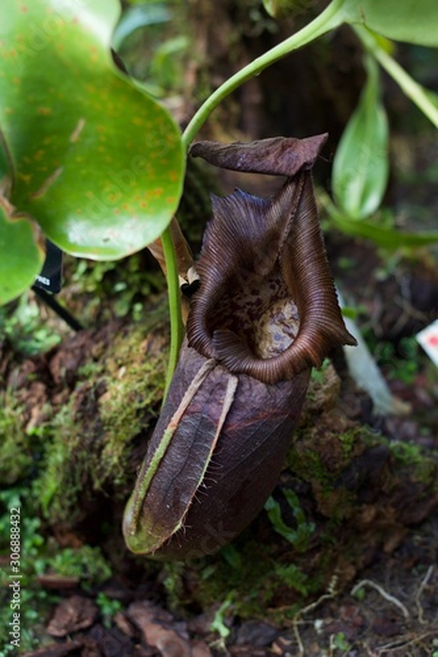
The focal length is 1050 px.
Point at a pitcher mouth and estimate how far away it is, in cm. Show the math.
Location: (266, 279)
Edges: (261, 142), (268, 381)
Size in pixels = sqrt((268 - 261)^2 + (381 - 142)^2) = 239 px
Real size: about 10.1 cm
Depth = focal length * real size / size in pixels = 1050 * 10.1 / 239 = 44.4 cm
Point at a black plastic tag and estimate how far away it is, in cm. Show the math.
Location: (50, 270)
Edges: (48, 291), (54, 245)
Size in pixels = sqrt((54 - 48)^2 + (291 - 245)^2) = 46 px
Real size: about 2.1 cm
Depth = focal length * real size / size in pixels = 1050 * 2.1 / 46 = 47.9 cm
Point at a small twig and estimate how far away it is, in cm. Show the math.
Location: (382, 593)
Edges: (358, 582), (409, 615)
Size in pixels = sqrt((409 - 358)^2 + (615 - 582)^2) = 61 px
Real size: about 3.1 cm
Depth = focal length * real size / size in pixels = 1050 * 3.1 / 61 = 53.4 cm
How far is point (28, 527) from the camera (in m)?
0.535
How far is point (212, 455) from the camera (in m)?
0.437
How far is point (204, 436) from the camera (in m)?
0.438
